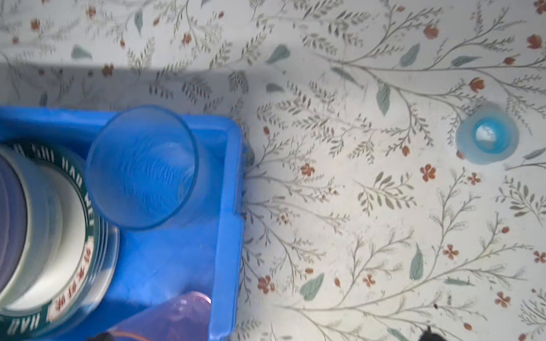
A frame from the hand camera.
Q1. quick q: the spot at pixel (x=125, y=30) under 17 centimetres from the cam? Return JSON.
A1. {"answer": false}

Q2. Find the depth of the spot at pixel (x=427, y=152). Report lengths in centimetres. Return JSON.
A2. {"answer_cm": 33.4}

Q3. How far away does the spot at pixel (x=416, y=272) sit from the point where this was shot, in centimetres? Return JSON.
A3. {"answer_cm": 31.9}

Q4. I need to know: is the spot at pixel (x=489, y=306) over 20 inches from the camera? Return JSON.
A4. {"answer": false}

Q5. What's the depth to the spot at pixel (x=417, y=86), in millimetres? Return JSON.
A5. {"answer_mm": 345}

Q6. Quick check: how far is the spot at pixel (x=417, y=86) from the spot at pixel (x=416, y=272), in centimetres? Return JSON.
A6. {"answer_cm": 18.8}

